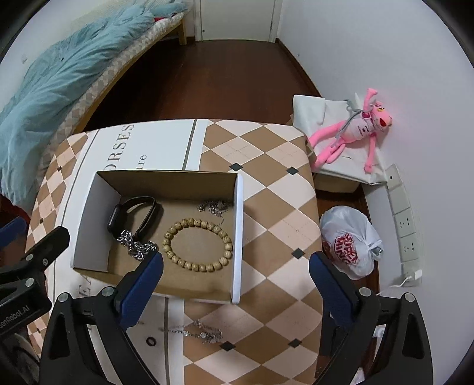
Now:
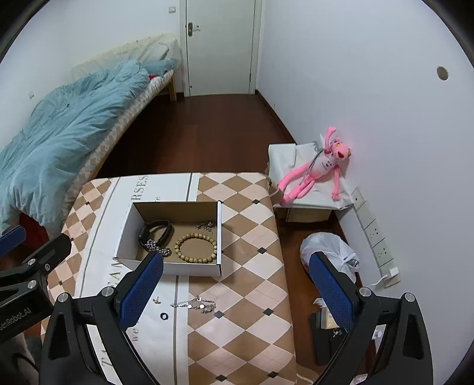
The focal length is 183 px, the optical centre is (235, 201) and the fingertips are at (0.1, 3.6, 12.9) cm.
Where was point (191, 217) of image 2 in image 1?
[192, 192]
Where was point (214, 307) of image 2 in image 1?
[221, 336]
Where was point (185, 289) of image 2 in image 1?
[178, 310]
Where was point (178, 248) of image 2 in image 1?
[168, 243]
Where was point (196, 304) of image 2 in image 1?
[195, 330]
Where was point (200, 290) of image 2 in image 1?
[201, 312]
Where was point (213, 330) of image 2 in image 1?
[218, 365]
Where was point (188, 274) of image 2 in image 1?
[183, 291]
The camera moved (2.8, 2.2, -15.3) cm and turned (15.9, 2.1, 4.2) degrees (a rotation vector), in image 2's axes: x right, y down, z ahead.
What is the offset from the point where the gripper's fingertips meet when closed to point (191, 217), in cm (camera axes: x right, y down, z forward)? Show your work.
Match in image 1: (192, 192)
Lens distortion: small
With the camera's turn undone = (192, 192) rotated by (-15.9, -2.1, -4.2) degrees = (185, 247)
Disparity in y = 247 - 217 = 30 px
Pixels from centre = 247 - 201 = 46 px
Depth = (focal length * move down - pixels from centre * move ahead) / disparity = (183 * 2.2 - 46 * (-15.3)) / 30 = (402.6 - (-703.8)) / 30 = 1106.4 / 30 = 36.9 cm
Right of the camera ~ -9.1 cm
Down from the camera ~ 3.3 cm
Offset = (right, down, depth) - fingertips = (-9.1, 3.3, 36.9) - (0.1, 3.6, 12.9) = (-9.2, -0.3, 24.0) cm
Would closing now pinch that exact spot? no
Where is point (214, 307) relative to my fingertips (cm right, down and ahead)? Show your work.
Match in image 1: (221, 336)
Lens distortion: too large to triangulate
Estimated depth ~ 27.4 cm
Right of the camera ~ -3.7 cm
Down from the camera ~ 18.1 cm
Offset = (right, down, depth) - fingertips = (-3.7, 18.1, 27.4) - (0.1, 3.6, 12.9) = (-3.8, 14.5, 14.5) cm
Would closing now pinch that exact spot? no
